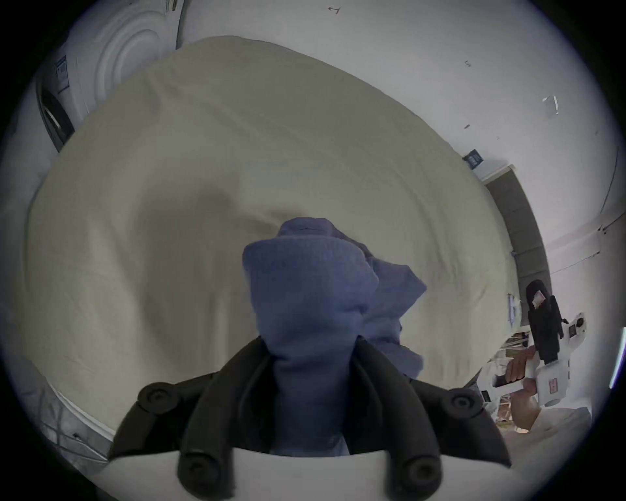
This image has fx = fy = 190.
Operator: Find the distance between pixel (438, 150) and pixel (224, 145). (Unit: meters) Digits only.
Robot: 0.82
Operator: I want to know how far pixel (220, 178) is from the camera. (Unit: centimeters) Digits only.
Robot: 18
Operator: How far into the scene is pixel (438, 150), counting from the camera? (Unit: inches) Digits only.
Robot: 24
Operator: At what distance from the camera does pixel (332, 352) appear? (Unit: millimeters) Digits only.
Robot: 76
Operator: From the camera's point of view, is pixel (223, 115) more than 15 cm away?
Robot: Yes.
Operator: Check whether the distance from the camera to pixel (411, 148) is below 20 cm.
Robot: No.
